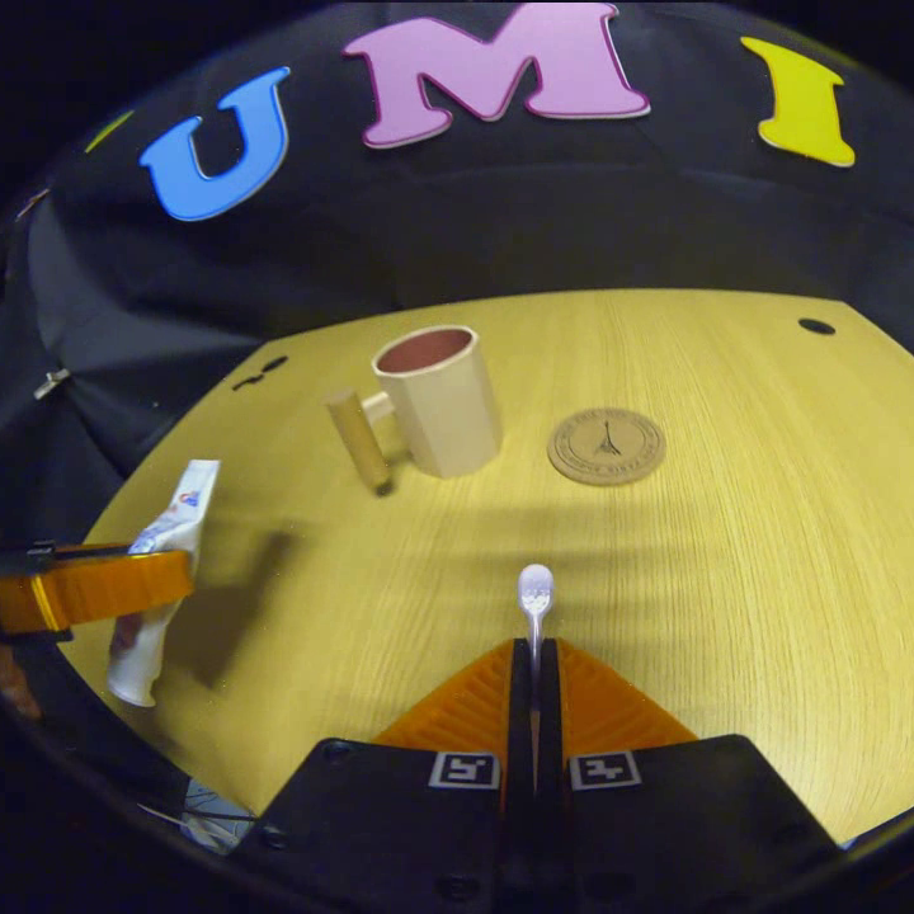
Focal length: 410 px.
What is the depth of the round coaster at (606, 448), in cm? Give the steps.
Real size ≈ 8.5 cm
Opposite edges: (549, 446), (663, 446)
Size in pixels = 663 - 549 = 114 px
Depth = focal length × real size / size in pixels = 410 × 8.5 / 114 = 30.6 cm
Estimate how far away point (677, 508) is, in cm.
24.2
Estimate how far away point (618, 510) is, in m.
0.249
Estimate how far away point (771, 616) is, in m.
0.174
